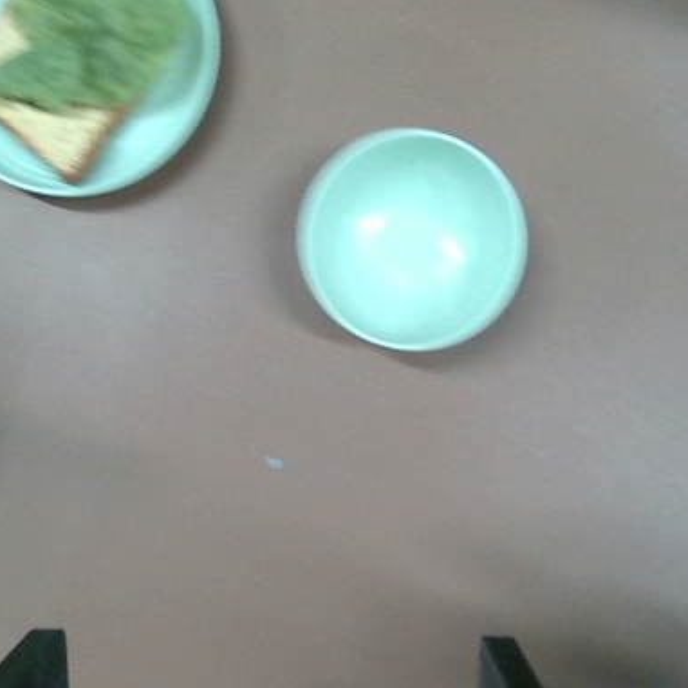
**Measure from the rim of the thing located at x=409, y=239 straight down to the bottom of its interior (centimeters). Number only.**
3.9

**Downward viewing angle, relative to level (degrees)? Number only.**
86

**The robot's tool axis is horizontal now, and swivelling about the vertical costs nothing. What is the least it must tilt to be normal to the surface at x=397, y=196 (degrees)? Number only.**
61

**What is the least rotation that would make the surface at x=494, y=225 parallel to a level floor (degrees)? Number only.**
61

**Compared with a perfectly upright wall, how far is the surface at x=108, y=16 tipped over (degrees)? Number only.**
83

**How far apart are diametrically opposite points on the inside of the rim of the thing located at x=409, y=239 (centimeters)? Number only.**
12.6

